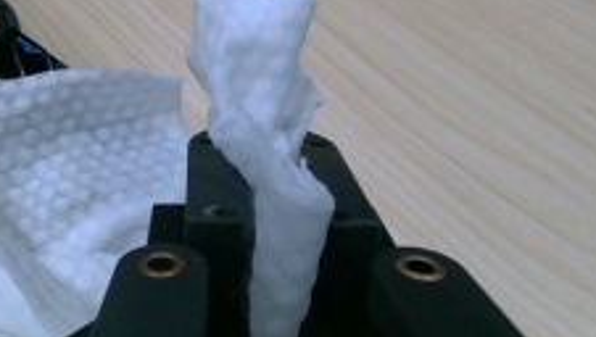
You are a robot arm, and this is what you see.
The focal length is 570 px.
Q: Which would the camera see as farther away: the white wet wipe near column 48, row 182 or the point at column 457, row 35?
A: point at column 457, row 35
